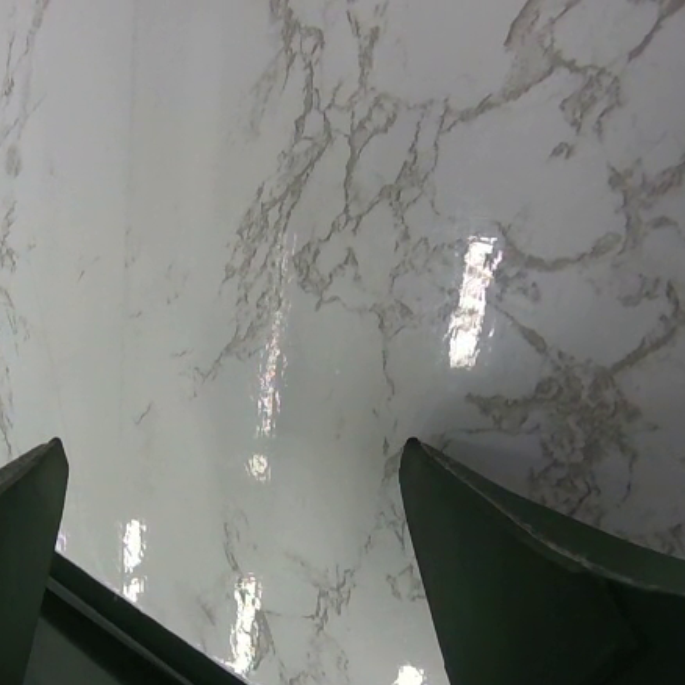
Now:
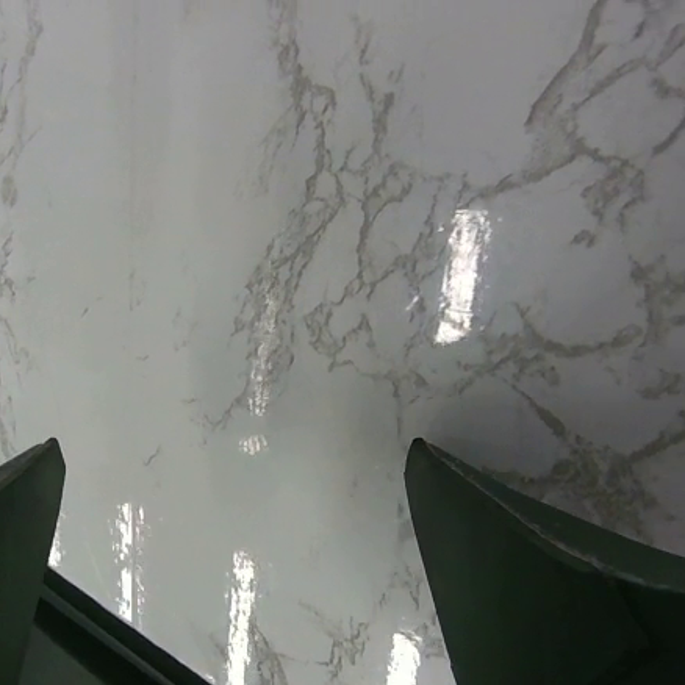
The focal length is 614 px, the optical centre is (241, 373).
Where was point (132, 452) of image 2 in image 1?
[123, 413]
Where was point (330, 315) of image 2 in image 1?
[318, 252]
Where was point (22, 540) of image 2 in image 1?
on the gripper
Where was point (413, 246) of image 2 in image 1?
[398, 175]
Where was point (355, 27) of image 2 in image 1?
out of view
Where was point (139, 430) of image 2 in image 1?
[132, 389]
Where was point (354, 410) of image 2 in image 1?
[340, 347]
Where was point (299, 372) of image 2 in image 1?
[287, 314]
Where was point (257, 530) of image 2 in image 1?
[244, 482]
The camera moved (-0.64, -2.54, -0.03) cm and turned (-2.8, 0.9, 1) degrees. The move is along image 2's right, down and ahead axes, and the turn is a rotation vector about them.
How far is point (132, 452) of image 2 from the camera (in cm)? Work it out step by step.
Same point in image 1: (123, 413)
Lens distortion: small
Corrected for the turn = (123, 413) rotated by (2.8, -0.9, -1) degrees = (114, 385)
Parallax in y = 385 - 452 = -67 px
Pixels from centre = 385 - 373 = 12 px
Depth = (focal length × move down - pixels from centre × move ahead) / parallax = (614 × (-2.54) - 12 × (-0.03)) / (-67) = (-1559.56 - (-0.36)) / (-67) = -1559.2 / (-67) = 23.3 cm
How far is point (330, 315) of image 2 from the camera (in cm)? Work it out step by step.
Same point in image 1: (318, 252)
Lens distortion: small
Corrected for the turn = (318, 252) rotated by (2.8, -0.9, -1) degrees = (307, 219)
Parallax in y = 219 - 315 = -96 px
Pixels from centre = 219 - 373 = -154 px
Depth = (focal length × move down - pixels from centre × move ahead) / parallax = (614 × (-2.54) - (-154) × (-0.03)) / (-96) = (-1559.56 - 4.62) / (-96) = -1564.18 / (-96) = 16.3 cm
